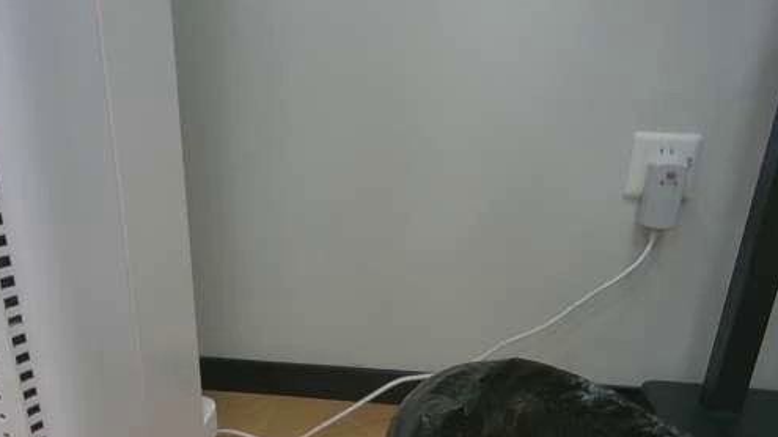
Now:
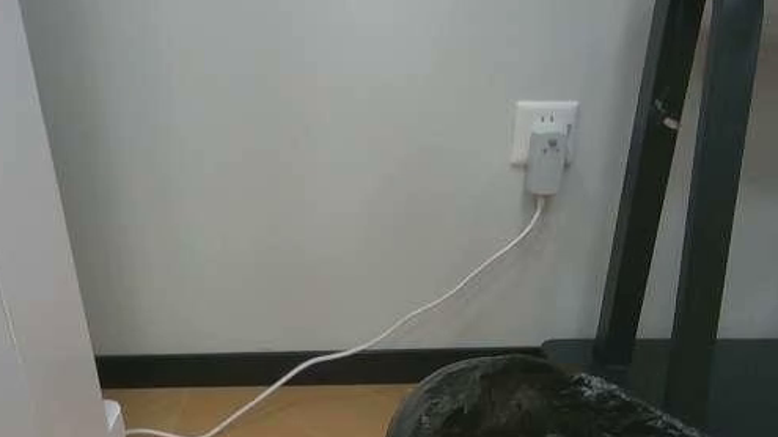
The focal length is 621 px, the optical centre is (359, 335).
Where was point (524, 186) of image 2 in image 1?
[635, 219]
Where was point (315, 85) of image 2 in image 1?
[430, 108]
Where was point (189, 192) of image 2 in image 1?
[299, 205]
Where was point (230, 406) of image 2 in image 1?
[318, 417]
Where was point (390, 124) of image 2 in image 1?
[502, 149]
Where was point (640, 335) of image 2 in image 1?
[755, 385]
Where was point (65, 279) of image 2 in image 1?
[181, 274]
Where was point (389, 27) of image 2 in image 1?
[509, 53]
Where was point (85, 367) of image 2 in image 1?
[189, 362]
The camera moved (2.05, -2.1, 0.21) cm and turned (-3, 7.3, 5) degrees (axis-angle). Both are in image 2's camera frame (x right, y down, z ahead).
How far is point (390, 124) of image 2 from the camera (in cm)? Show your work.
In image 1: (502, 149)
Lens distortion: small
With the camera's turn undone = (502, 149) rotated by (3, -7.3, -5) degrees = (404, 109)
Parallax in y = 109 - 124 = -15 px
Pixels from centre = 109 - 335 = -226 px
Depth = (focal length · move down - pixels from centre · move ahead) / parallax = (621 · (-2.1) - (-226) · 0.21) / (-15) = (-1304.1 - (-47.46)) / (-15) = -1256.64 / (-15) = 83.8 cm
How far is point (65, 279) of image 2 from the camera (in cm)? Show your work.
In image 1: (181, 274)
Lens distortion: small
With the camera's turn undone = (181, 274) rotated by (3, -7.3, -5) degrees = (84, 258)
Parallax in y = 258 - 279 = -21 px
Pixels from centre = 258 - 335 = -77 px
Depth = (focal length · move down - pixels from centre · move ahead) / parallax = (621 · (-2.1) - (-77) · 0.21) / (-21) = (-1304.1 - (-16.17)) / (-21) = -1287.93 / (-21) = 61.3 cm
